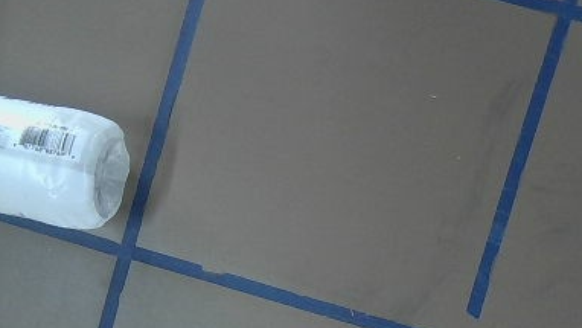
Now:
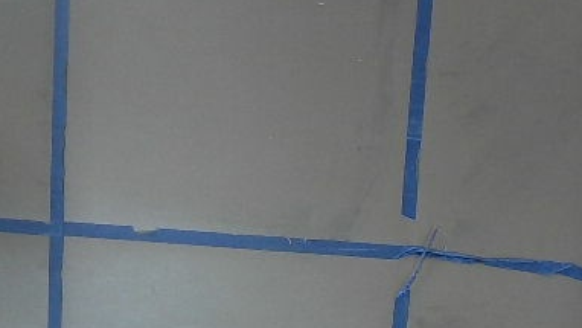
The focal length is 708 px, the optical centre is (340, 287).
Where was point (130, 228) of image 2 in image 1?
[199, 266]
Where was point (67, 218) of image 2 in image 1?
[139, 244]
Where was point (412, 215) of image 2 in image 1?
[475, 314]
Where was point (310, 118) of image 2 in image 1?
[398, 200]
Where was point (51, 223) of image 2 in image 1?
[122, 245]
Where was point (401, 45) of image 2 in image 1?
[500, 151]
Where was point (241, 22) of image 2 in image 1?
[353, 96]
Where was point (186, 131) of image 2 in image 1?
[276, 187]
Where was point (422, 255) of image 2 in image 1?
out of view
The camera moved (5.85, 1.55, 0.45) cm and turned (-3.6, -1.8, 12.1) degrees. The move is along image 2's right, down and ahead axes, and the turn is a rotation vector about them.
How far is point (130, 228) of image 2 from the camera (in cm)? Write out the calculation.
In image 1: (199, 266)
Lens distortion: small
Corrected for the turn = (199, 266) rotated by (3.6, 1.8, -12.1) degrees = (216, 250)
Shift in x = 216 − 130 = 86 px
Pixels from centre = 216 − 340 = -124 px
Depth = (focal length × move right − pixels from centre × move ahead) / shift = (708 × 5.85 − (-124) × 0.45) / 86 = (4141.8 − (-55.8)) / 86 = 4197.6 / 86 = 48.8 cm
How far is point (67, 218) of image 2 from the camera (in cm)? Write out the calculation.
In image 1: (139, 244)
Lens distortion: small
Corrected for the turn = (139, 244) rotated by (3.6, 1.8, -12.1) degrees = (153, 241)
Shift in x = 153 − 67 = 86 px
Pixels from centre = 153 − 340 = -187 px
Depth = (focal length × move right − pixels from centre × move ahead) / shift = (708 × 5.85 − (-187) × 0.45) / 86 = (4141.8 − (-84.15)) / 86 = 4225.95 / 86 = 49.1 cm
